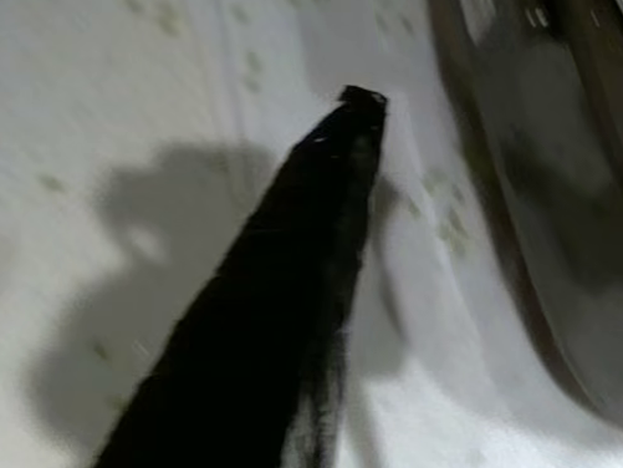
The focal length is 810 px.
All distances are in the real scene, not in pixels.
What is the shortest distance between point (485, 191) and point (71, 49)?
0.219 metres

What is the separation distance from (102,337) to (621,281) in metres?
0.224

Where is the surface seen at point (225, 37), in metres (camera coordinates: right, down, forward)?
(-0.042, -0.101, 0.424)

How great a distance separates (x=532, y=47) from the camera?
306mm

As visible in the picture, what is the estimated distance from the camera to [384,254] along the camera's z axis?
41.1 centimetres

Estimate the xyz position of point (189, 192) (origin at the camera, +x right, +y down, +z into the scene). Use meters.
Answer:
(-0.056, -0.021, 0.401)

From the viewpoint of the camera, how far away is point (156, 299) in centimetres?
38.4

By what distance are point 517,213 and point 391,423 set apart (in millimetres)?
119

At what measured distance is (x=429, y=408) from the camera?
400 millimetres

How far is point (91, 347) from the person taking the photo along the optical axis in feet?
1.229

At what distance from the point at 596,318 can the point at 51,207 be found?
24.6cm

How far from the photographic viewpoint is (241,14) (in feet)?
1.406

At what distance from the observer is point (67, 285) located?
0.379 m

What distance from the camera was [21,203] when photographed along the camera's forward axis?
1.261 feet

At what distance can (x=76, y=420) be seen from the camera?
36.5cm

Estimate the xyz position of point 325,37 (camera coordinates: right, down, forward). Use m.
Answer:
(0.008, -0.105, 0.432)

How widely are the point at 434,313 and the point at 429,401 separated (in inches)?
1.73

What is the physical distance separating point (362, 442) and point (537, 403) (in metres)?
0.094
